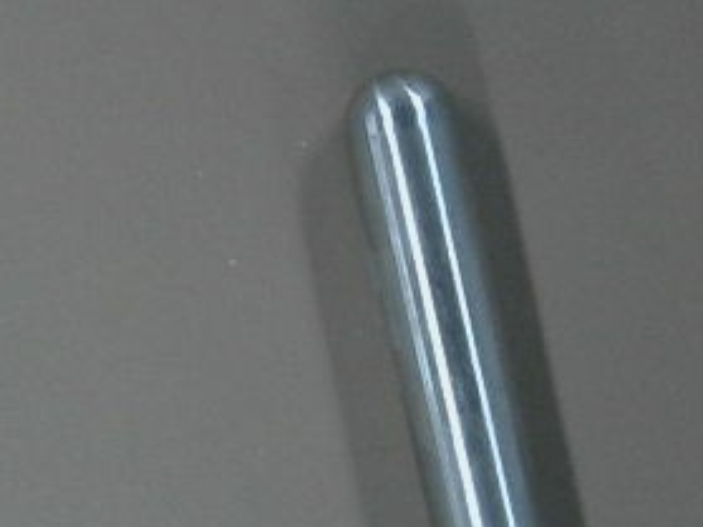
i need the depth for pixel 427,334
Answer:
9.8 in
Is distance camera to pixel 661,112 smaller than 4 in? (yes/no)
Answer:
No
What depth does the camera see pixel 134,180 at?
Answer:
10.1 in
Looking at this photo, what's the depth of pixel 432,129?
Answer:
9.8 in
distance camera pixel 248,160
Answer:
10.2 in
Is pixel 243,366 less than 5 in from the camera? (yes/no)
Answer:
No
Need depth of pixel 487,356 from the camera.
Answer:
9.9 in
